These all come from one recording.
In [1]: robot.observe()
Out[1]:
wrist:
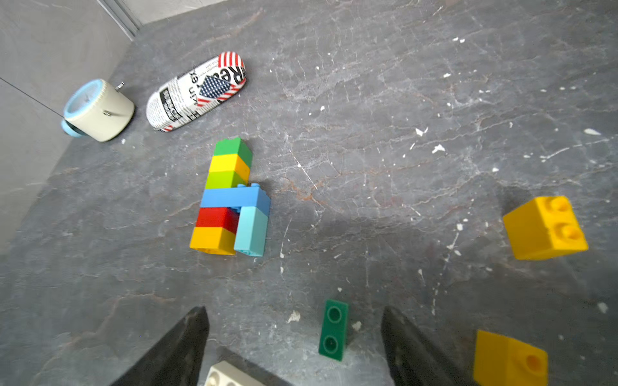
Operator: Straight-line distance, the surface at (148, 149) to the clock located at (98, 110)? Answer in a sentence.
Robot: The estimated distance from the clock located at (98, 110) to the surface at (148, 149) is 9.2 cm.
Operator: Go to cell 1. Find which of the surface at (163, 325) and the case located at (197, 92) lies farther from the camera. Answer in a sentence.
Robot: Out of the surface at (163, 325) and the case located at (197, 92), the one further from the camera is the case located at (197, 92).
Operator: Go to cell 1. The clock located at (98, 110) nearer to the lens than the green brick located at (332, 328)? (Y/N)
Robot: N
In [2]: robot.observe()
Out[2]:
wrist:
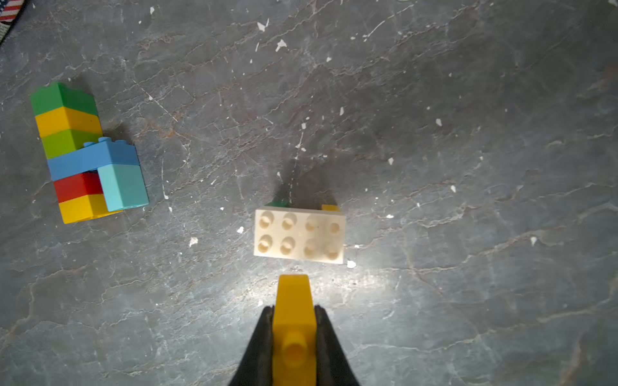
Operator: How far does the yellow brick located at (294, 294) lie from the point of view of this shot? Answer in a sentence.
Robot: The distance between the lens and the yellow brick located at (294, 294) is 9.5 cm.
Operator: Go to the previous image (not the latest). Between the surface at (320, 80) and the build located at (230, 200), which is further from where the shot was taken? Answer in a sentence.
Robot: Comparing how far the build located at (230, 200) and the surface at (320, 80) are from the camera, the farther is the surface at (320, 80).
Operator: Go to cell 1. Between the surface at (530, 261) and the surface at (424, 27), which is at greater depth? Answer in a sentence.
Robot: Seen from the camera, of the surface at (530, 261) and the surface at (424, 27) the further one is the surface at (424, 27).
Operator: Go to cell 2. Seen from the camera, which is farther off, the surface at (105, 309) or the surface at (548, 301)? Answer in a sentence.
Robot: Comparing how far the surface at (105, 309) and the surface at (548, 301) are from the camera, the farther is the surface at (105, 309).
